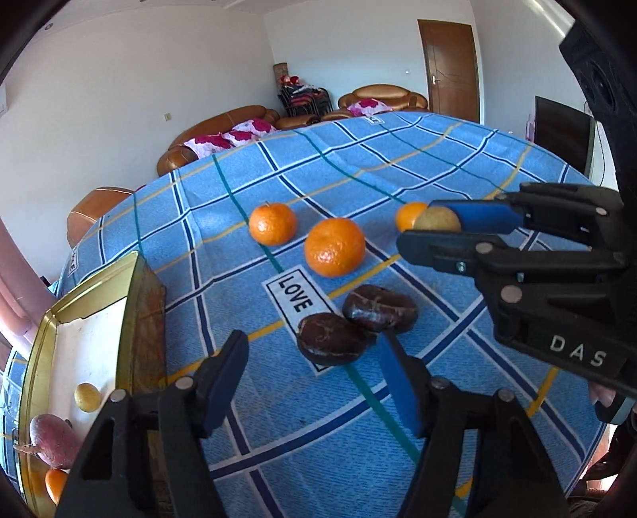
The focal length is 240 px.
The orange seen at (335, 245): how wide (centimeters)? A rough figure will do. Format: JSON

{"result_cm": 5}

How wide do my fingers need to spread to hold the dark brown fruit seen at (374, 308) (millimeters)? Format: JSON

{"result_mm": 24}

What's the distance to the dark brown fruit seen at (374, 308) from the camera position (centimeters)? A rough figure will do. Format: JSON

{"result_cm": 12}

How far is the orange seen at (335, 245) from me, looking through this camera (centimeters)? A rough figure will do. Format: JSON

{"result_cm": 17}

